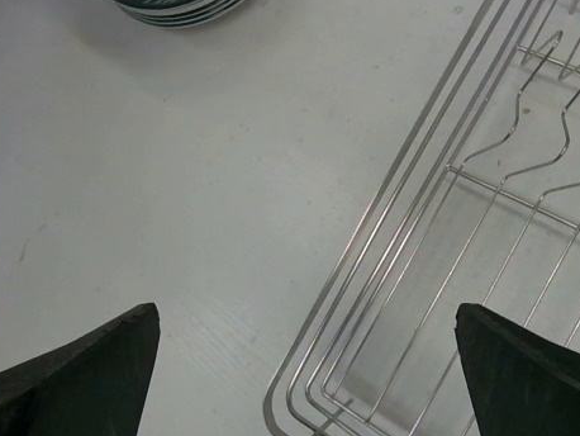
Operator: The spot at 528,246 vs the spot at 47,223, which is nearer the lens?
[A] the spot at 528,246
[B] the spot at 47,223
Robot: A
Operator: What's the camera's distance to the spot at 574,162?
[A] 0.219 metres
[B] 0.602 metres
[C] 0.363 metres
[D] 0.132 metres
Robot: C
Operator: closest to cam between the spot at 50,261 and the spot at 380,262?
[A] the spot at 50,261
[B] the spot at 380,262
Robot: B
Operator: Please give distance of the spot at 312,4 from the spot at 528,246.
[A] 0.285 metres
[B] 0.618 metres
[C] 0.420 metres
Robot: A
